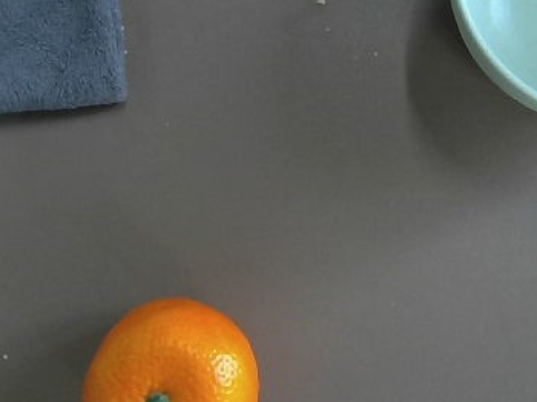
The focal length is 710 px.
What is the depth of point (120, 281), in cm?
32.7
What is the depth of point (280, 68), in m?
0.333
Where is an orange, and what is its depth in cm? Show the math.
Location: (172, 392)
Endpoints: (83, 391), (260, 391)
Size in pixels = 260 − 83 = 177 px
Physical size ≈ 7.0 cm
Depth = focal length × physical size ÷ size in pixels = 710 × 7.0 ÷ 177 = 28.1 cm
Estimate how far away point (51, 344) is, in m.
0.325
